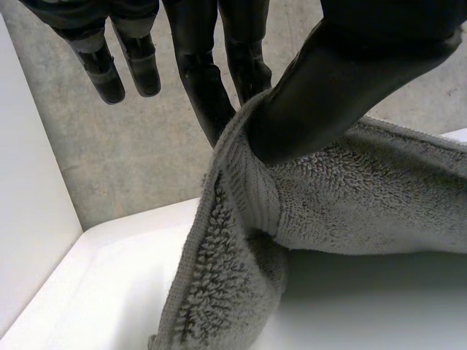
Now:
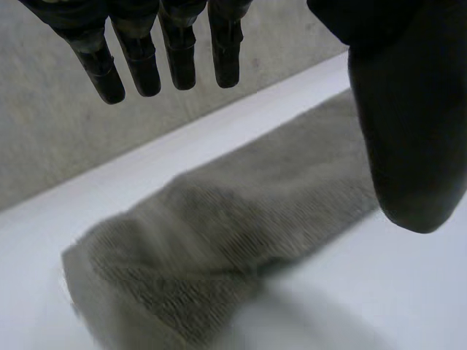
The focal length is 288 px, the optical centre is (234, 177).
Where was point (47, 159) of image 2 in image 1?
[185, 176]
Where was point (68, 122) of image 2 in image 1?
[209, 149]
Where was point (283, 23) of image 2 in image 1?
[421, 87]
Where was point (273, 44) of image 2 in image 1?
[406, 105]
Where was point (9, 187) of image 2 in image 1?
[152, 193]
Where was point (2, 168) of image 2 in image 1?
[152, 177]
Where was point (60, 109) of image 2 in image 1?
[206, 137]
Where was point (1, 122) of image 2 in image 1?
[162, 141]
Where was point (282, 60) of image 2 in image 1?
[412, 122]
